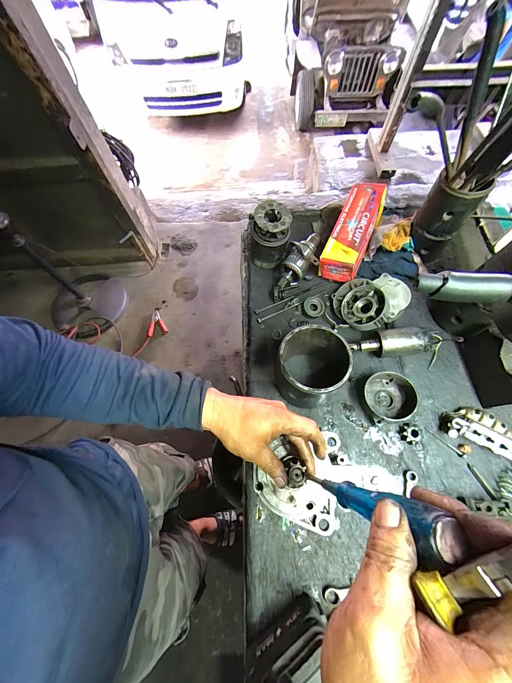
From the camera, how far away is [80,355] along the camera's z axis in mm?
319

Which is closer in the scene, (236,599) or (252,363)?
(252,363)

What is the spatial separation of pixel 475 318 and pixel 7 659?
2.133ft

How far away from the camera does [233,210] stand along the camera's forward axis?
82.39 inches

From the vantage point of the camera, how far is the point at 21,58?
0.763 meters

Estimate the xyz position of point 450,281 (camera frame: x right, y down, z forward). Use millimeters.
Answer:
(201, -62, 268)

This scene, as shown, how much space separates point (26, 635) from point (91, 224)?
1.503 meters

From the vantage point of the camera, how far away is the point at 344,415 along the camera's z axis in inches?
17.97

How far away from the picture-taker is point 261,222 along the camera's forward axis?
48.8 centimetres

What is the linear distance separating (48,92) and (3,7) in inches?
6.91

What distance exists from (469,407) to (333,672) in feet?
1.501

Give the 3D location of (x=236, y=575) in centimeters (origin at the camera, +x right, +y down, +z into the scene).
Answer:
(-7.8, 91.0, 100.7)

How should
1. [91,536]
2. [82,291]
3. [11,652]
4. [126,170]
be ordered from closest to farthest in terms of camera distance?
1. [11,652]
2. [91,536]
3. [82,291]
4. [126,170]

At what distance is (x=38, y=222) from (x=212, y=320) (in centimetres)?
93.8

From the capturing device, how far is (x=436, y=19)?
1526 millimetres

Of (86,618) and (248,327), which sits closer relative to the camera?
(86,618)

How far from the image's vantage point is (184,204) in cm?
209.6

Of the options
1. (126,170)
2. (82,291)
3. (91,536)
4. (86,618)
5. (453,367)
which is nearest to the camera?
(86,618)

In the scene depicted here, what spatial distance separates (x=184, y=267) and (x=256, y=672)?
5.317 feet

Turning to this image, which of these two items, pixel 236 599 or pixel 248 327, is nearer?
pixel 248 327

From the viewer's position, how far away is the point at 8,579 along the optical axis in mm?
185

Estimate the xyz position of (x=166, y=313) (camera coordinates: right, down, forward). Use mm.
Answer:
(-515, -163, 1482)

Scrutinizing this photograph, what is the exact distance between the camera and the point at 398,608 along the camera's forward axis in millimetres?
123
